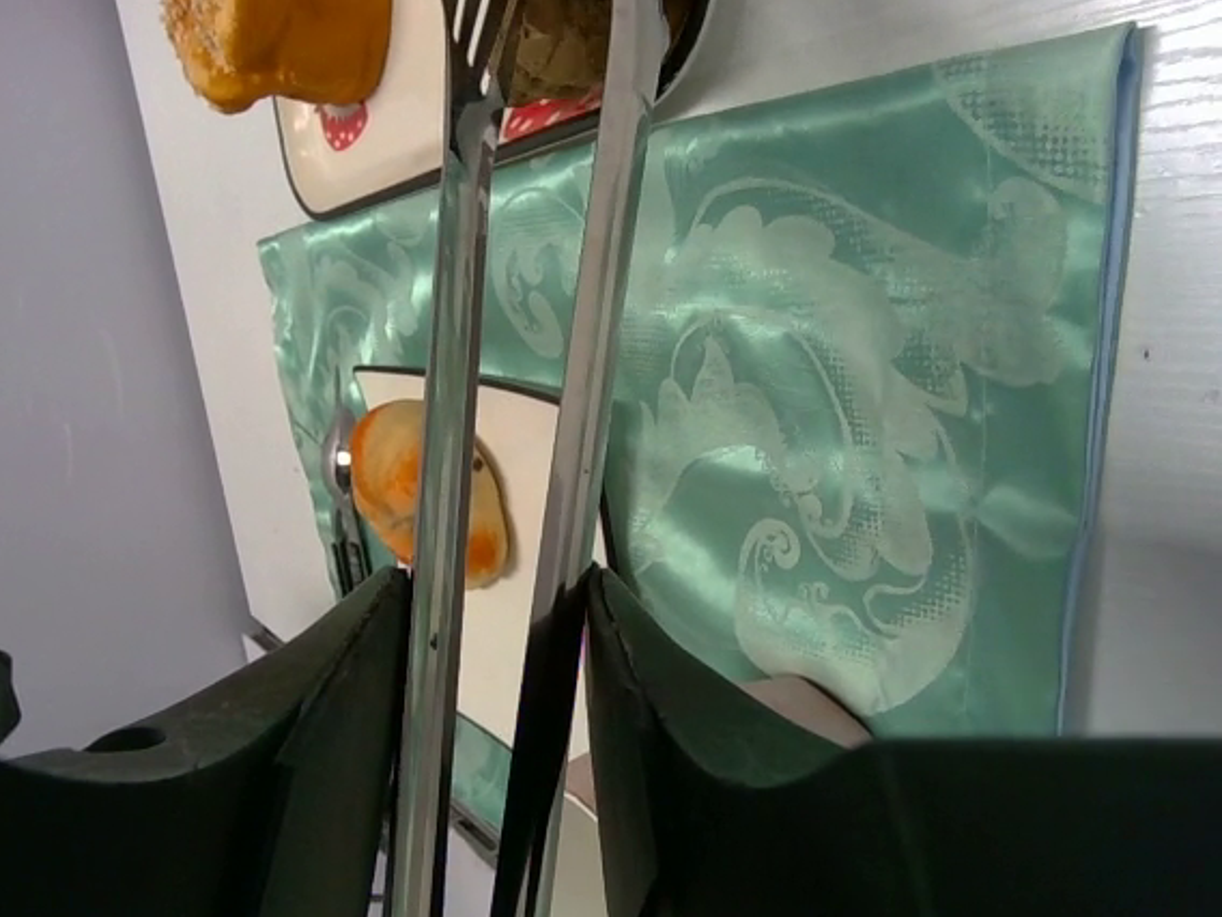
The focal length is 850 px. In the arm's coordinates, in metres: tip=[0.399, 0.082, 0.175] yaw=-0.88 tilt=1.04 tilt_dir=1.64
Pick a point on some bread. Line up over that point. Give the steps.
Bread: pixel (297, 31)
Where the gripper would land: (957, 438)
Gap right in the picture ≈ -0.317 m
Gap up in the picture ≈ 0.130 m
Picture right, in the arm's axes = (cos(yaw), sin(yaw)) = (cos(-0.88), sin(-0.88)) = (0.637, -0.771)
Picture up, in the arm's axes = (-sin(yaw), cos(yaw)) = (0.771, 0.637)
Move = gap right * picture right + gap up * picture up = -0.317 * (0.637, -0.771) + 0.130 * (0.771, 0.637) = (-0.102, 0.327) m
New position = tip + move = (0.399, 0.082) + (-0.102, 0.327) = (0.297, 0.409) m
Distance to move = sqrt((-0.102)^2 + 0.327^2) = 0.343 m
Lined up before moving (within 0.02 m)? 0.343 >= 0.02, so no
